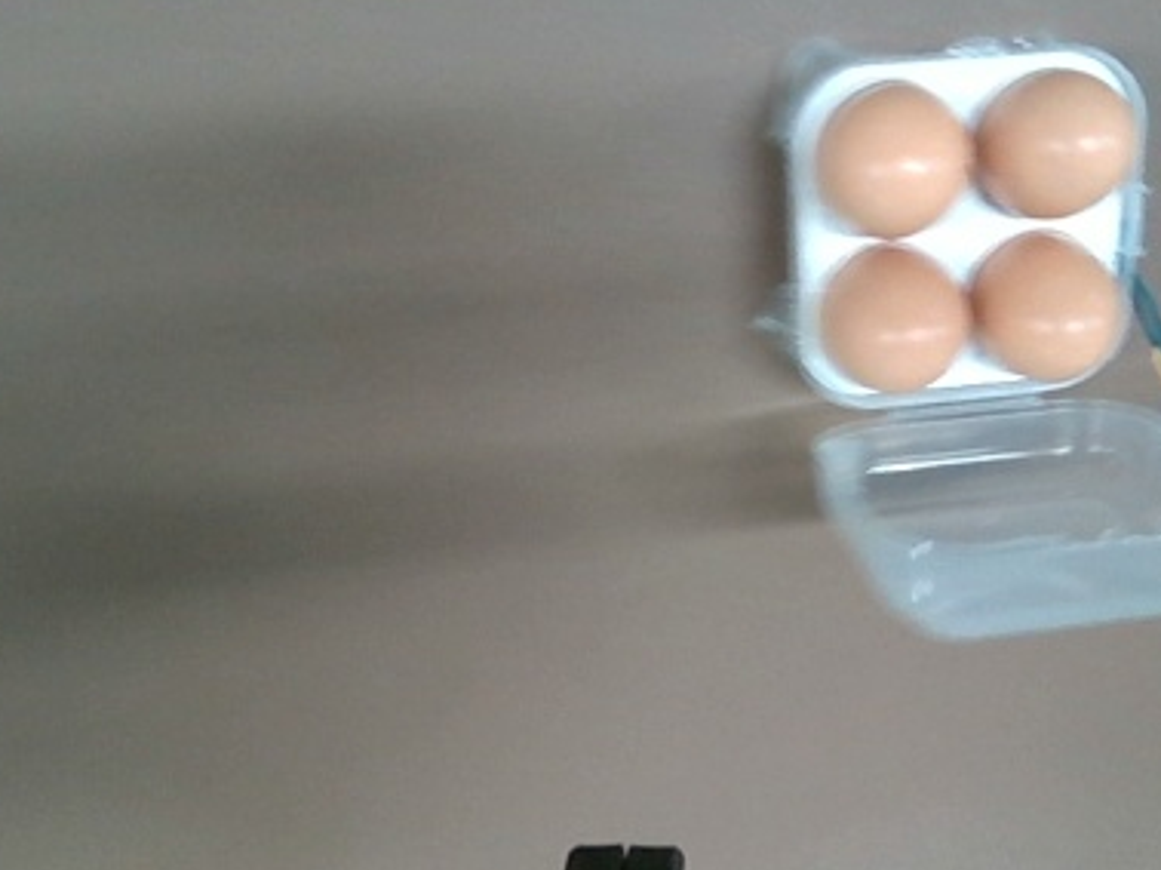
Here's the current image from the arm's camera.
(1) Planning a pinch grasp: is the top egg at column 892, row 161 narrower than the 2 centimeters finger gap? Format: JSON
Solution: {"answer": false}
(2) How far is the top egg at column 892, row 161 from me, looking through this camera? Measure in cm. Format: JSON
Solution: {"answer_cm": 31.2}
